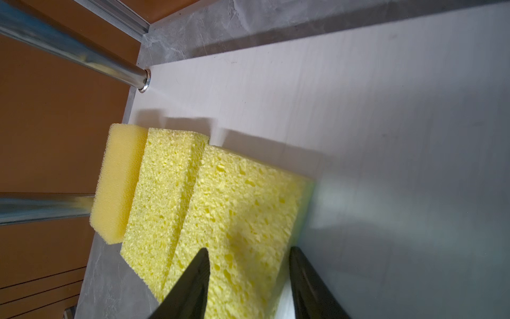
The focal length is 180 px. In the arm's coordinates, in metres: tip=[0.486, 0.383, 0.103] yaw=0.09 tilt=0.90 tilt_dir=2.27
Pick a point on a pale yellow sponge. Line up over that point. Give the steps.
Pale yellow sponge: at (174, 148)
Going straight down, the gripper lands at: (248, 256)
Offset right in the picture ~ -0.074 m
Offset up in the picture ~ 0.066 m
Picture right, in the arm's axes = (cos(yaw), sin(yaw)) = (cos(0.09), sin(0.09)) = (0.996, 0.090)
Picture up, in the arm's axes = (-sin(yaw), cos(yaw)) = (-0.090, 0.996)
Move = offset right * picture right + offset up * picture up = -0.074 * (0.996, 0.090) + 0.066 * (-0.090, 0.996) = (-0.080, 0.059) m
Target = tip + move = (0.486, 0.383) + (-0.080, 0.059) = (0.406, 0.442) m
Distance to move = sqrt((-0.080)**2 + 0.059**2) = 0.099 m
Lined up already (within 0.02 m)? 0.099 >= 0.02, so no
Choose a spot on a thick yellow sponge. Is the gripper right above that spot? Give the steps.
Thick yellow sponge: at (117, 181)
Going straight down, the gripper lands at: (248, 256)
Offset right in the picture ~ -0.156 m
Offset up in the picture ~ 0.045 m
Picture right, in the arm's axes = (cos(yaw), sin(yaw)) = (cos(0.09), sin(0.09)) = (0.996, 0.090)
Picture up, in the arm's axes = (-sin(yaw), cos(yaw)) = (-0.090, 0.996)
Move = offset right * picture right + offset up * picture up = -0.156 * (0.996, 0.090) + 0.045 * (-0.090, 0.996) = (-0.159, 0.031) m
Target = tip + move = (0.486, 0.383) + (-0.159, 0.031) = (0.327, 0.414) m
Distance to move = sqrt((-0.159)**2 + 0.031**2) = 0.162 m
Lined up (within 0.02 m)? 0.162 >= 0.02, so no
